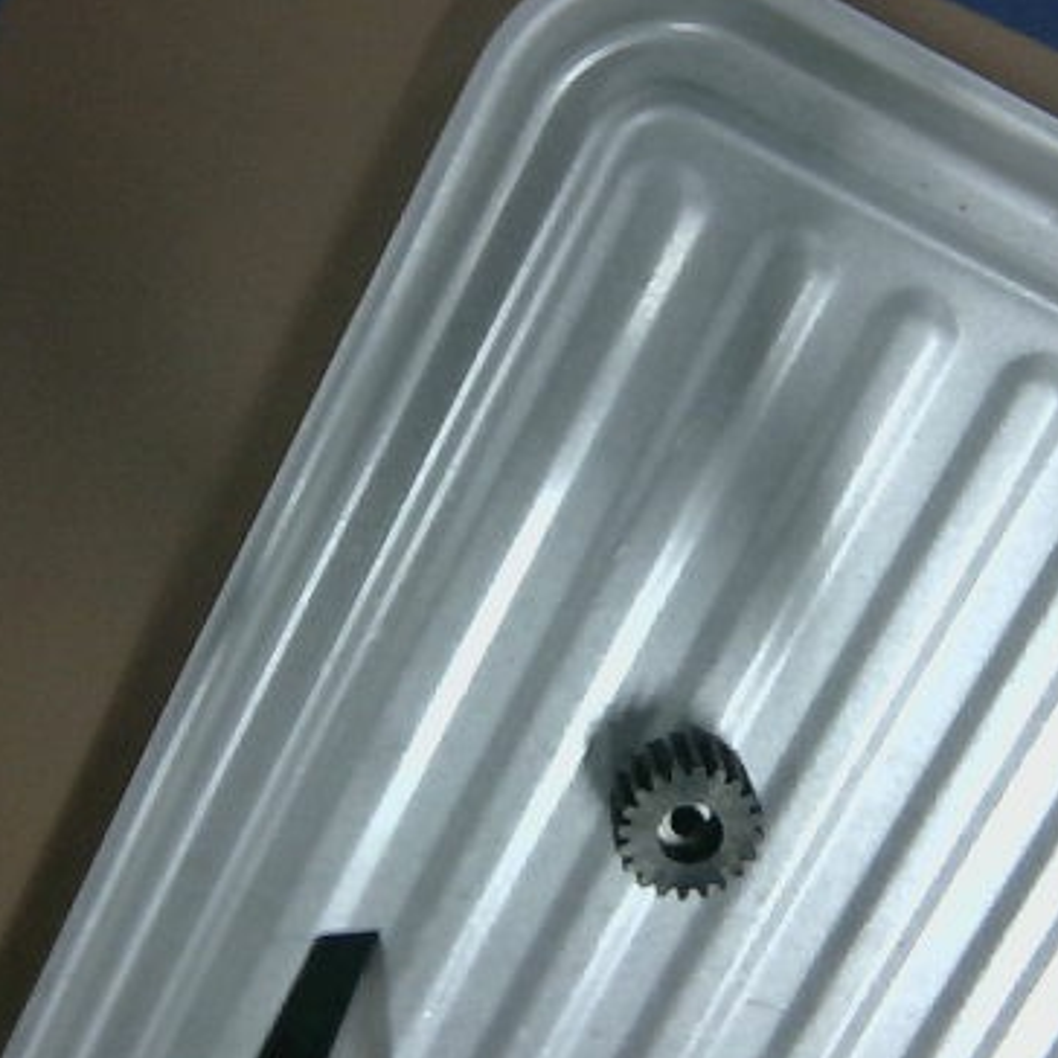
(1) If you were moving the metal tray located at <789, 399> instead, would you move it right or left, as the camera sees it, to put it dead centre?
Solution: left
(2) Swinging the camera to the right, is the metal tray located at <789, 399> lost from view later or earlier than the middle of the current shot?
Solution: later
